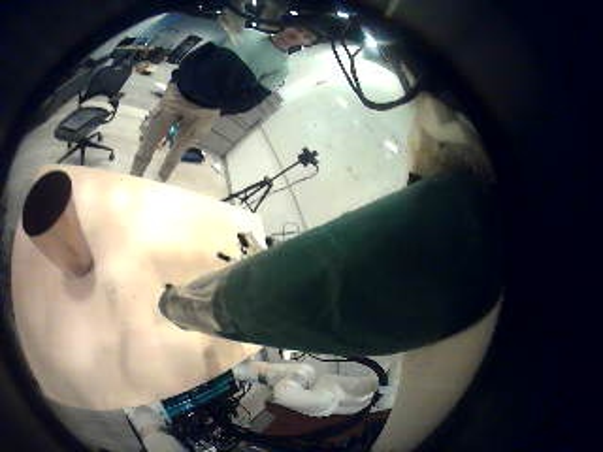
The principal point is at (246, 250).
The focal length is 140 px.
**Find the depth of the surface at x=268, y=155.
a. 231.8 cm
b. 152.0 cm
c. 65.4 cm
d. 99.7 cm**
b.

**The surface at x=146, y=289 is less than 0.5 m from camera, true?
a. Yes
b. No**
a.

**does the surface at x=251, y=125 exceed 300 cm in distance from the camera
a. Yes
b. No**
b.

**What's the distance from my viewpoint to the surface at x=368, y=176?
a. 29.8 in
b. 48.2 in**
a.

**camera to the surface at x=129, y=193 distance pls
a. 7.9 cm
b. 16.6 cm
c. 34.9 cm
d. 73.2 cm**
c.

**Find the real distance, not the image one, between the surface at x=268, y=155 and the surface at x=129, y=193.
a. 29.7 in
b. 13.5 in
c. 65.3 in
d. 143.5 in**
c.

